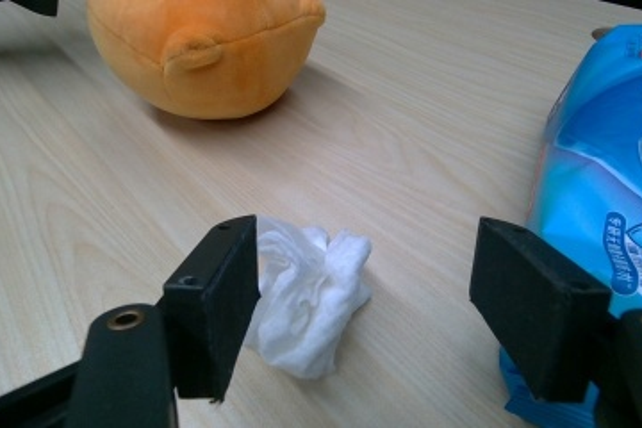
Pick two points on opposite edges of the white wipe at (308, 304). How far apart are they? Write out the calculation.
Physical size ≈ 6.3 cm
Edge pixels: (301, 377), (316, 228)
Apparent size = sqrt((316 - 301)^2 + (377 - 228)^2) = 150 px
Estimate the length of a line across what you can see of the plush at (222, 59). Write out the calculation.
Physical size ≈ 12.4 cm
Edge pixels: (104, 59), (305, 59)
Apparent size = 305 - 104 = 201 px
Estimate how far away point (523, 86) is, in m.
0.30
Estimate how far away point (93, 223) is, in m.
0.21
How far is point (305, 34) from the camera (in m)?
0.24
